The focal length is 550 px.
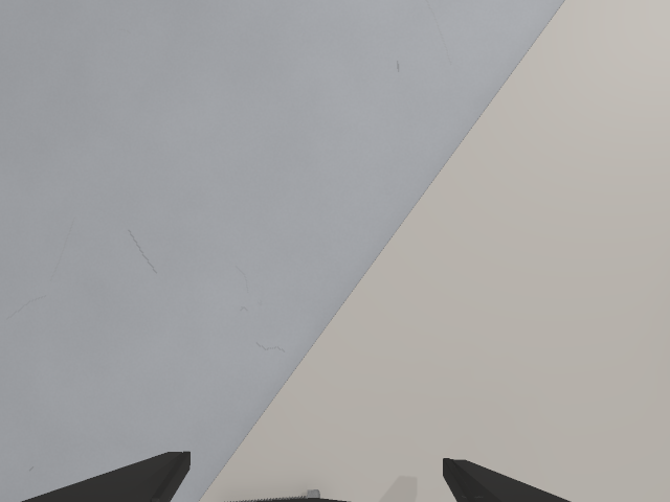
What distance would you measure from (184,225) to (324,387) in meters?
0.069

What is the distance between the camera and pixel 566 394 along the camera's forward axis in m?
0.174

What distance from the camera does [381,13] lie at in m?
0.179

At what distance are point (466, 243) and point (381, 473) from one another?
7.8 centimetres

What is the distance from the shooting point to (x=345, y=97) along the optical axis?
0.586 feet

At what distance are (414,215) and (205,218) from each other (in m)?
0.068

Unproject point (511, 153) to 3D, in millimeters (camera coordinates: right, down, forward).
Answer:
(56, -31, 176)

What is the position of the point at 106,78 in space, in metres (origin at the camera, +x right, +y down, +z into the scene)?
(-0.076, -0.057, 0.179)

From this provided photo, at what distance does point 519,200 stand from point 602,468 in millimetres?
87

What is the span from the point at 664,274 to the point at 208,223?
14.5 cm

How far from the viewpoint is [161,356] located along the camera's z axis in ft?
0.579

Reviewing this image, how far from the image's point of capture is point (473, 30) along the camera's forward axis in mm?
179

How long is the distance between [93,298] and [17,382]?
0.038m

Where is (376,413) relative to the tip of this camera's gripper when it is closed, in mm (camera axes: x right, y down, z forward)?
(18, -9, 19)

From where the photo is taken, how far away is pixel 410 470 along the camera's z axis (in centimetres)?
17.3

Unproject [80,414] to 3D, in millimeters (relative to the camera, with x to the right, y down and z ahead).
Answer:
(-84, 54, 176)

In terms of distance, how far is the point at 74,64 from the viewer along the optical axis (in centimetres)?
18.0

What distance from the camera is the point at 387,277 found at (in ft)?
0.574

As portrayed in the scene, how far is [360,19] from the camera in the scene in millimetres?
179
